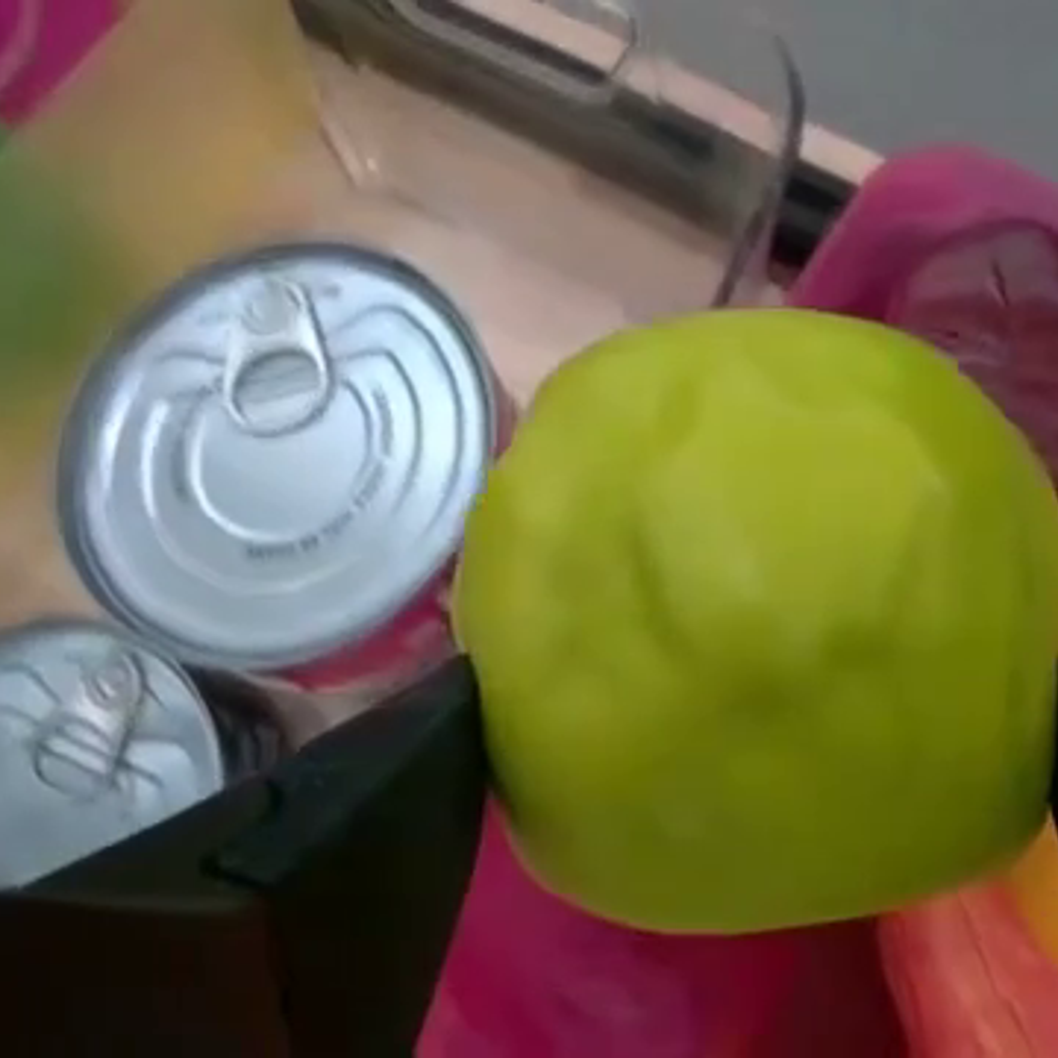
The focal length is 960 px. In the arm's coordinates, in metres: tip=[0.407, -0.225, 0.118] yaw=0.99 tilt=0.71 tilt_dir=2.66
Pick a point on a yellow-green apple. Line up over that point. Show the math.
Yellow-green apple: at (762, 615)
Spot straight below the gripper: (767, 694)
Error right in the image: about -0.001 m
Error up in the image: about 0.001 m
Image right, in the arm's axes = (cos(yaw), sin(yaw)) = (cos(0.99), sin(0.99)) = (0.549, 0.836)
Image up, in the arm's axes = (-sin(yaw), cos(yaw)) = (-0.836, 0.549)
Move = error right * image right + error up * image up = -0.001 * (0.549, 0.836) + 0.001 * (-0.836, 0.549) = (-0.001, 0.000) m
New position = tip + move = (0.407, -0.225) + (-0.001, 0.000) = (0.406, -0.225) m
Distance to move = sqrt((-0.001)^2 + 0.000^2) = 0.001 m
Lined up before moving (within 0.02 m)? 0.001 < 0.02, so yes
